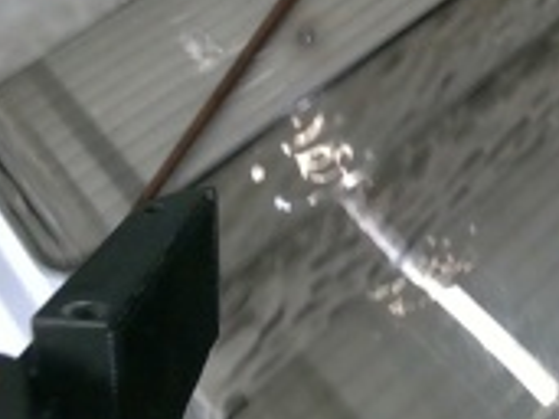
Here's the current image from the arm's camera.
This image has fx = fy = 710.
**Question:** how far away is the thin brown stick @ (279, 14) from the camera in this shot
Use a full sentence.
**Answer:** The distance between the lens and the thin brown stick @ (279, 14) is 12.4 inches.

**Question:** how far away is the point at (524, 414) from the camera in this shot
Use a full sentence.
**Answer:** The distance between the lens and the point at (524, 414) is 8.8 inches.

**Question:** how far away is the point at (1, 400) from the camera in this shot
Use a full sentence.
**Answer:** The distance between the lens and the point at (1, 400) is 2.6 inches.

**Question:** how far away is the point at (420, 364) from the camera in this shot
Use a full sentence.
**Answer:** The distance between the lens and the point at (420, 364) is 9.3 inches.

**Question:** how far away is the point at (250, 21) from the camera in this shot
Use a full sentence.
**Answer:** The distance between the lens and the point at (250, 21) is 12.5 inches.

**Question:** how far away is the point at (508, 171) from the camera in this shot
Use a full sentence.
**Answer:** The distance between the lens and the point at (508, 171) is 10.4 inches.

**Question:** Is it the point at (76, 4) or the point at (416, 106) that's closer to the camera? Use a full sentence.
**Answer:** Between the point at (76, 4) and the point at (416, 106), the lens is nearest to the point at (416, 106).

